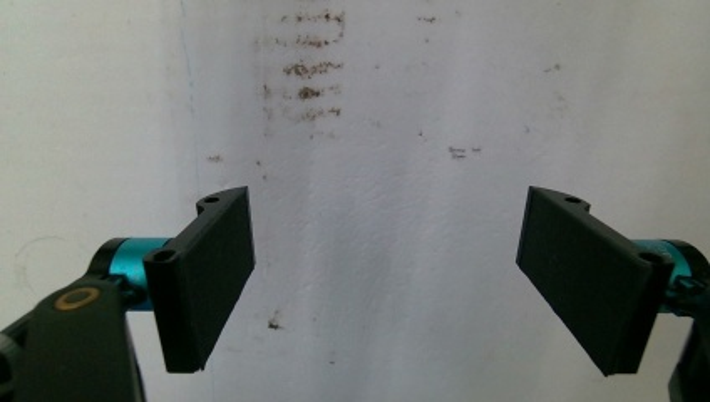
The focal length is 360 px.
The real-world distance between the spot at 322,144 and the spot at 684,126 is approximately 17.8 cm.
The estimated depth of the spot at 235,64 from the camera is 17.9 cm.
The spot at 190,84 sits 18.2 cm from the camera.
